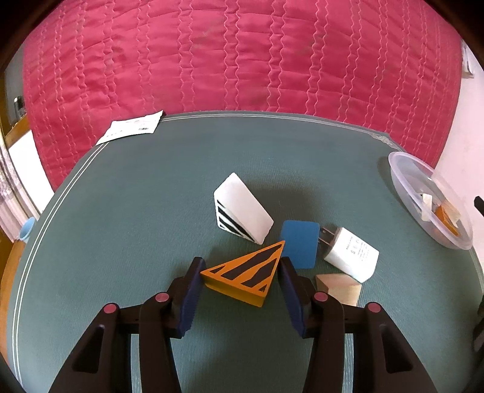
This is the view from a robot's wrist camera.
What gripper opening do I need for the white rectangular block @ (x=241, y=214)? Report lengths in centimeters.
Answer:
3.9 cm
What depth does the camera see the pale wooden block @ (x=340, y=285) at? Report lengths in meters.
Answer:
0.111 m
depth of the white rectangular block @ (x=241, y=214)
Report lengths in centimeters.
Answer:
14.8 cm
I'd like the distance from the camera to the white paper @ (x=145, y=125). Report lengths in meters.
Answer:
0.324 m
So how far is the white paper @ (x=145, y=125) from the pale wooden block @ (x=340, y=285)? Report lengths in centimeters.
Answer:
42.0 cm
